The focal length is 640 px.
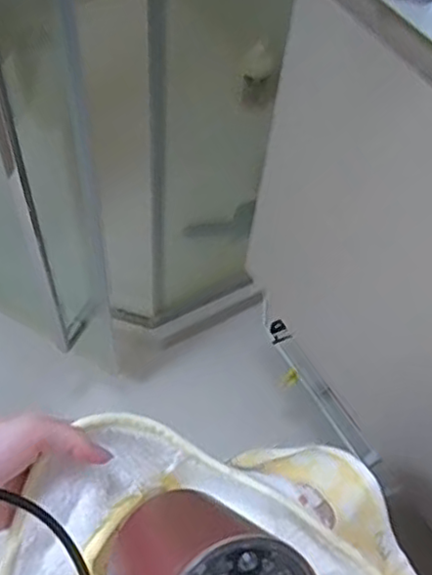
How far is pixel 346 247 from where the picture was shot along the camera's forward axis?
2.805 feet

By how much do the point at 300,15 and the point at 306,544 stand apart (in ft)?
1.381

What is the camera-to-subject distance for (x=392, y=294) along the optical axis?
0.865 m

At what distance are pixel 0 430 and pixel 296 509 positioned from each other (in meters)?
0.207

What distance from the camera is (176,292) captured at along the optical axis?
47.82 inches

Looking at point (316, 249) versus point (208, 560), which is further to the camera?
point (316, 249)

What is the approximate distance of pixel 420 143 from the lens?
29.65 inches

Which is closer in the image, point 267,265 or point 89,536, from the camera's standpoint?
point 89,536

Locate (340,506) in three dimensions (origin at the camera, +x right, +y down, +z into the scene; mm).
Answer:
(92, 160, 501)

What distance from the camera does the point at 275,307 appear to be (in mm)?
921

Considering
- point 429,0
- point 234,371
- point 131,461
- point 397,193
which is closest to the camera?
point 429,0

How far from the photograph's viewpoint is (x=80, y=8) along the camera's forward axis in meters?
1.567

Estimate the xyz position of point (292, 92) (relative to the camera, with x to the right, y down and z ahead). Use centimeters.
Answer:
(7.7, -19.6, 62.3)

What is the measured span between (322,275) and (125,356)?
0.419 meters

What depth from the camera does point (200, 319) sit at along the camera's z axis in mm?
1152

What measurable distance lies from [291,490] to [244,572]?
189 millimetres

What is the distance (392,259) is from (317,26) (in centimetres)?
37.6

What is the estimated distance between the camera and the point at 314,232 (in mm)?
851

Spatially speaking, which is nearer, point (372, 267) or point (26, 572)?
point (26, 572)

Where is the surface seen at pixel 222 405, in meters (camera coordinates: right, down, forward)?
(0.011, 0.198, 1.124)

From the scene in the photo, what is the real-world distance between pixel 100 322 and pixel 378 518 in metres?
0.687

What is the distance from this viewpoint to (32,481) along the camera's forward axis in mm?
405

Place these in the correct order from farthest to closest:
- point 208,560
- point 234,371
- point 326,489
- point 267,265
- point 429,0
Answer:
point 234,371, point 267,265, point 326,489, point 429,0, point 208,560
